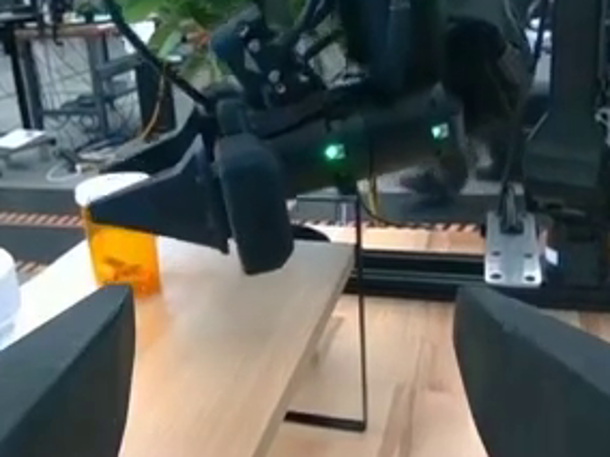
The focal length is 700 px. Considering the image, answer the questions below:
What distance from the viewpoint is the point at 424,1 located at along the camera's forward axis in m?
0.355

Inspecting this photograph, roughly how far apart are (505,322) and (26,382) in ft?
0.193

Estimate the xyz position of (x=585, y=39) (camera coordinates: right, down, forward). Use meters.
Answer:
(0.213, -0.145, 0.548)

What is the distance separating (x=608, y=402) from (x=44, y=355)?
2.37 inches

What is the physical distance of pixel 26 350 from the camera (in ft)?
0.258

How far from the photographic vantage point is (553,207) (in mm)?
649

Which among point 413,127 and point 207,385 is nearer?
point 207,385

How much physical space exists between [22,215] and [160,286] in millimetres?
3338

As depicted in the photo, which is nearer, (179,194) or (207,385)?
(207,385)

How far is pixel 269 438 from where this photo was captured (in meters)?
0.293

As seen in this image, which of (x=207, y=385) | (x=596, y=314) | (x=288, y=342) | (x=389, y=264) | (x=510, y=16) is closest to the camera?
(x=207, y=385)

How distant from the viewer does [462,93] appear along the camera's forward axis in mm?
419

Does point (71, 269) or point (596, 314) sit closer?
point (71, 269)

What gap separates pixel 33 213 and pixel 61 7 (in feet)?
5.372

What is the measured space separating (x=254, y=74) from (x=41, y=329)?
28.7cm

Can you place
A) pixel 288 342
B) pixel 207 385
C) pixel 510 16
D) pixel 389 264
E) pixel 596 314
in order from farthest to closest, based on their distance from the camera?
pixel 389 264 → pixel 596 314 → pixel 510 16 → pixel 288 342 → pixel 207 385

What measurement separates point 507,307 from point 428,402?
0.467 metres

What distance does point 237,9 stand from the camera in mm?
444

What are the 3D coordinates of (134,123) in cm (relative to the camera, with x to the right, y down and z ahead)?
(-119.5, -73.4, 472.4)

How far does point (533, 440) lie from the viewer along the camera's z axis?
88 mm

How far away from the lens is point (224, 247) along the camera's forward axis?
360mm

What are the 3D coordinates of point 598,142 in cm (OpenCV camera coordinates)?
(23.4, -7.0, 58.3)

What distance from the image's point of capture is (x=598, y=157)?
587 millimetres
